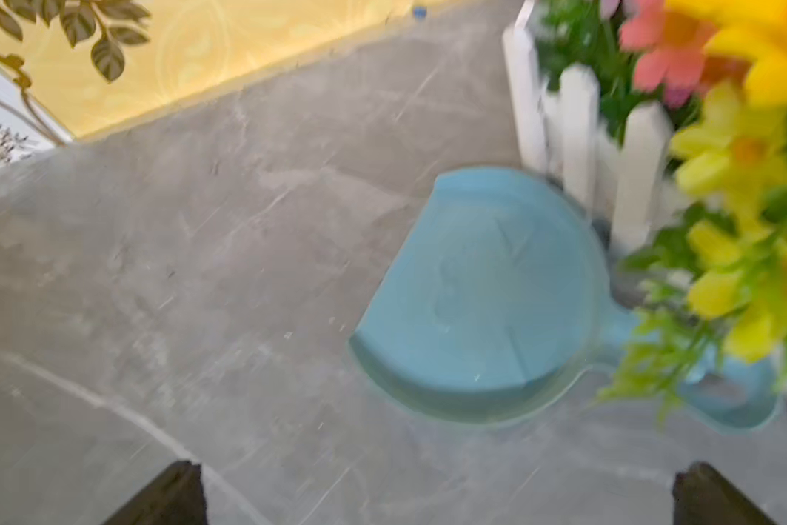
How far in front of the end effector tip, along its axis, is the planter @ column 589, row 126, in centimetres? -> Still 16.4 cm.
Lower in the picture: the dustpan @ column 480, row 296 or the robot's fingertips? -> In the picture, the robot's fingertips appear lower than the dustpan @ column 480, row 296.
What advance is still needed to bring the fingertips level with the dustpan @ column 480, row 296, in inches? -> About 7.1 in along the axis.
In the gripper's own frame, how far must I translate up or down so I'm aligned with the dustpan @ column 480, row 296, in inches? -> Go 3.6 in down.
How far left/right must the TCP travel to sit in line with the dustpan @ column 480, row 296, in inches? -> Around 1.2 in to the right.
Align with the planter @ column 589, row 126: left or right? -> The answer is right.
